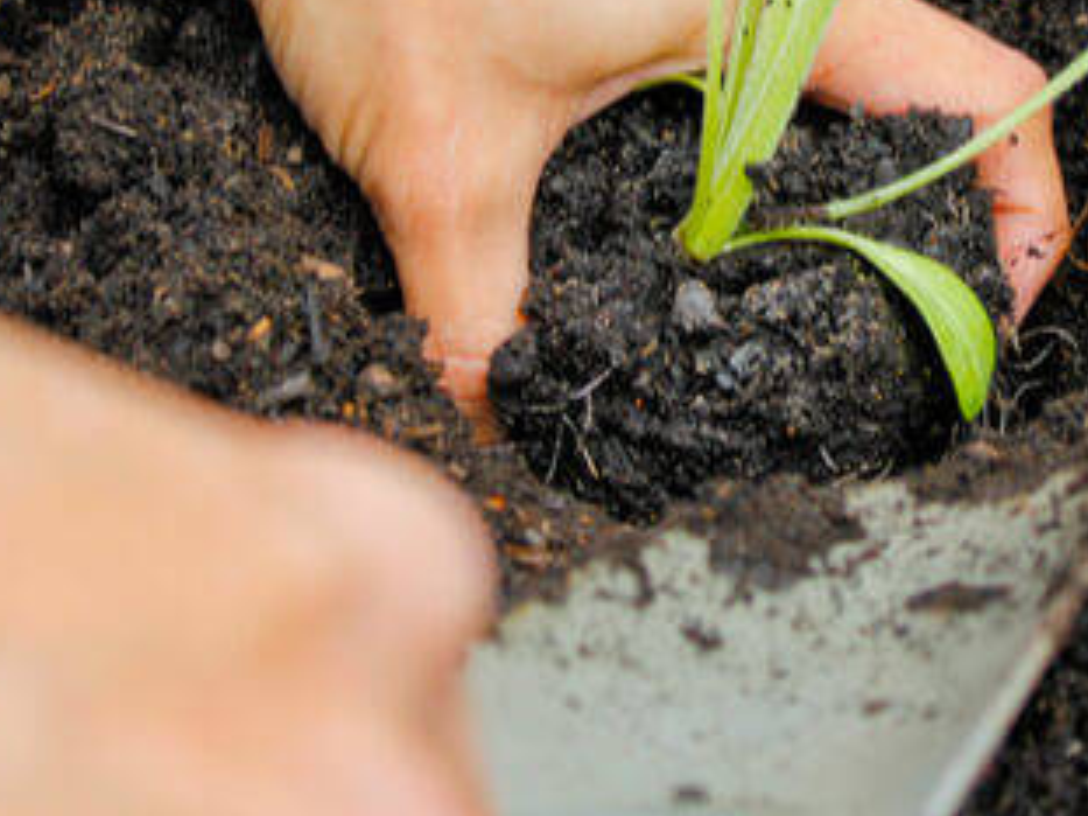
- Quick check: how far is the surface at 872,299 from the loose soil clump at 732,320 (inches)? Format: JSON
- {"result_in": 0.9}
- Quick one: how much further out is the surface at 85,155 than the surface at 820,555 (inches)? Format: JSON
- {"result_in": 2.4}
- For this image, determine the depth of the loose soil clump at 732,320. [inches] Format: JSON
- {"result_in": 16.0}
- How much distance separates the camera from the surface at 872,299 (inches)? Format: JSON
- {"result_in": 16.1}
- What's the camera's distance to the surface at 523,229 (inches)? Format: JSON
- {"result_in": 16.3}
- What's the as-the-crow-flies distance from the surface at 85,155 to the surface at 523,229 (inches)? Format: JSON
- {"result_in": 2.7}
